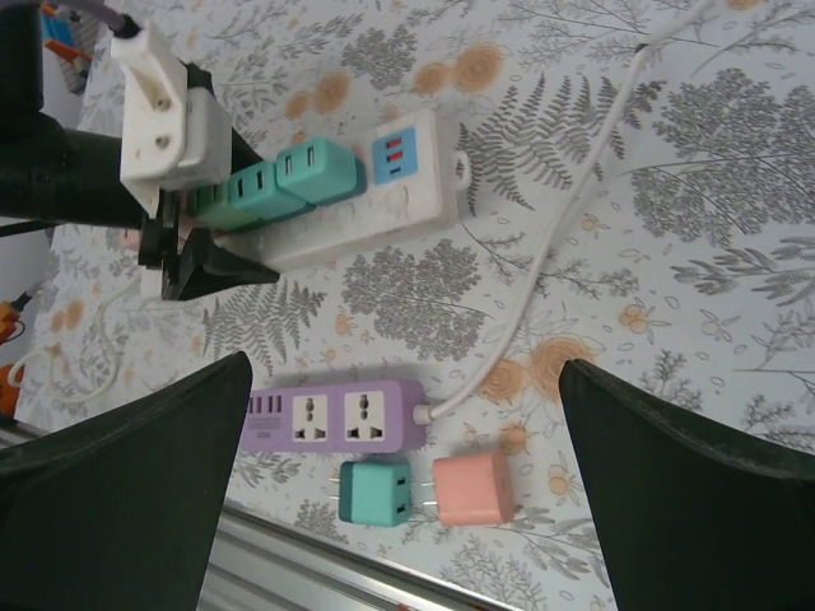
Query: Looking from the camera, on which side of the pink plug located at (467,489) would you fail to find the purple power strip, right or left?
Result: right
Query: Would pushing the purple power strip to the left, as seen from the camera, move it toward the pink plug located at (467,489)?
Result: no
